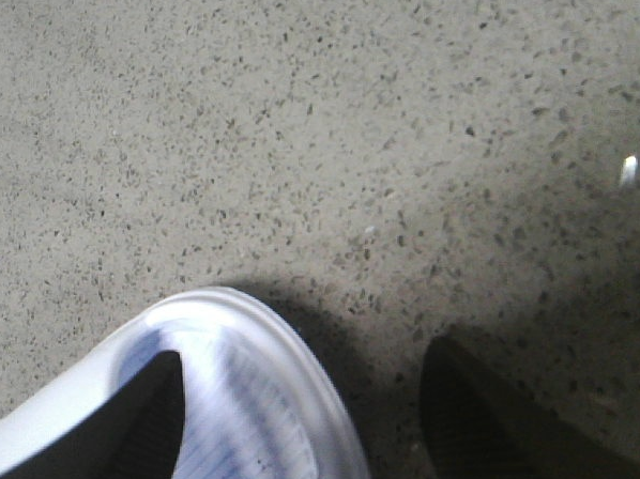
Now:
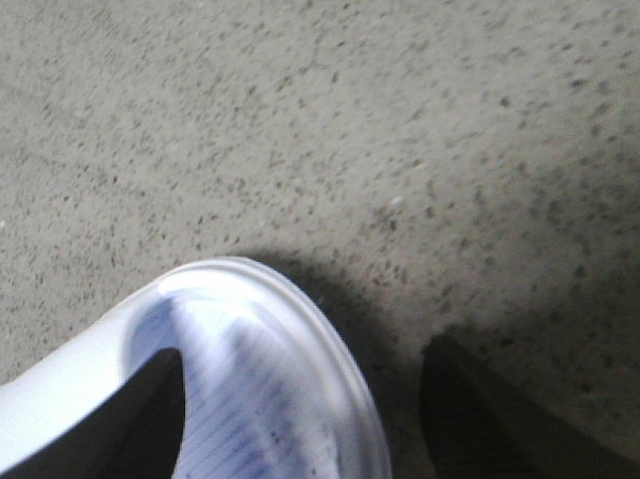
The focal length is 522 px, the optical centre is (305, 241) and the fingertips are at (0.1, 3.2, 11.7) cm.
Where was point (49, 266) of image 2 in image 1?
[40, 301]
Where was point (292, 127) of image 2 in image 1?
[270, 159]
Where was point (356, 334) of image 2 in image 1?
[334, 363]
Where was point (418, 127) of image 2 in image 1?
[389, 157]
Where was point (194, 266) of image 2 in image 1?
[179, 298]
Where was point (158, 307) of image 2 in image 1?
[146, 339]
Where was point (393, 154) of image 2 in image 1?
[366, 184]
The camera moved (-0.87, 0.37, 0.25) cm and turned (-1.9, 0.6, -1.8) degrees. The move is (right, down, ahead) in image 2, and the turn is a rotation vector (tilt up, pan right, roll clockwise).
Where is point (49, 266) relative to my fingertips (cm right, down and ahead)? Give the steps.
In image 1: (40, 301)
Lens distortion: small
With the camera's turn undone = (40, 301) rotated by (1.9, -0.6, 1.8) degrees = (32, 275)
Parallax in x = 32 - 49 = -17 px
Pixels from centre = 32 - 305 = -273 px
Depth = (focal length * move right - pixels from centre * move ahead) / parallax = (522 * (-0.87) - (-273) * 0.25) / (-17) = (-454.14 - (-68.25)) / (-17) = -385.89 / (-17) = 22.7 cm
Right of the camera = (x - centre x) * depth / focal length = (49 - 305) * 22.7 / 522 = -11.1 cm
Down from the camera = (y - centre y) * depth / focal length = (266 - 241) * 22.7 / 522 = 1.1 cm
Offset = (right, down, depth) - fingertips = (-11.1, 1.1, 22.7) - (0.1, 3.2, 11.7) = (-11.2, -2.1, 11.0) cm
Would closing now pinch that exact spot? no
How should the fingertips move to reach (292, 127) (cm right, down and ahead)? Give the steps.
In image 1: (270, 159)
Lens distortion: small
With the camera's turn undone = (270, 159) rotated by (1.9, -0.6, 1.8) degrees = (267, 140)
Parallax in x = 267 - 292 = -25 px
Pixels from centre = 267 - 305 = -38 px
Depth = (focal length * move right - pixels from centre * move ahead) / parallax = (522 * (-0.87) - (-38) * 0.25) / (-25) = (-454.14 - (-9.5)) / (-25) = -444.64 / (-25) = 17.8 cm
Right of the camera = (x - centre x) * depth / focal length = (292 - 305) * 17.8 / 522 = -0.4 cm
Down from the camera = (y - centre y) * depth / focal length = (127 - 241) * 17.8 / 522 = -3.9 cm
Offset = (right, down, depth) - fingertips = (-0.4, -3.9, 17.8) - (0.1, 3.2, 11.7) = (-0.5, -7.1, 6.1) cm
Would closing now pinch that exact spot? no
